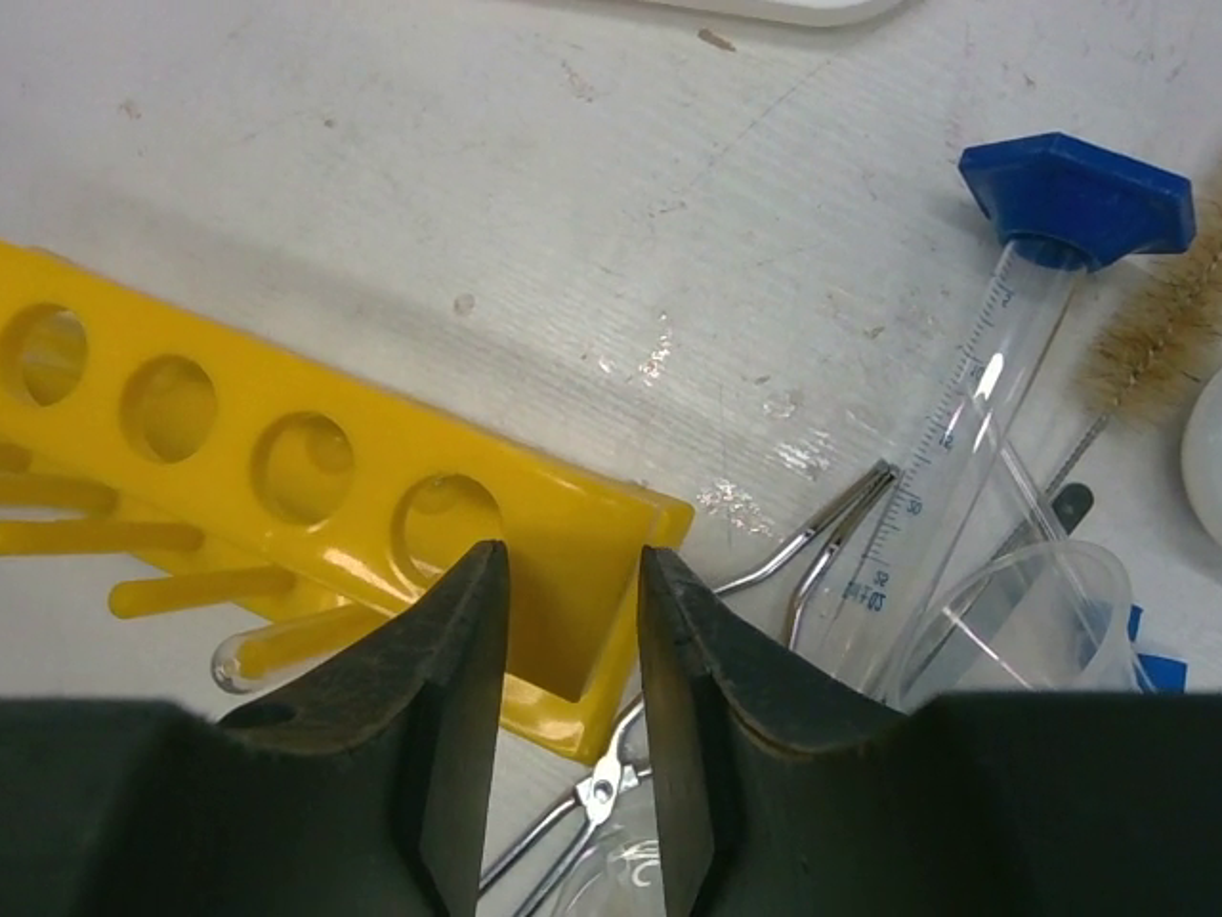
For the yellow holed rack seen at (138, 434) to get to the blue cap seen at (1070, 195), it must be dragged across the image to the right.
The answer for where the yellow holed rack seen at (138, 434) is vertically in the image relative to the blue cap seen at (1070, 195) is down.
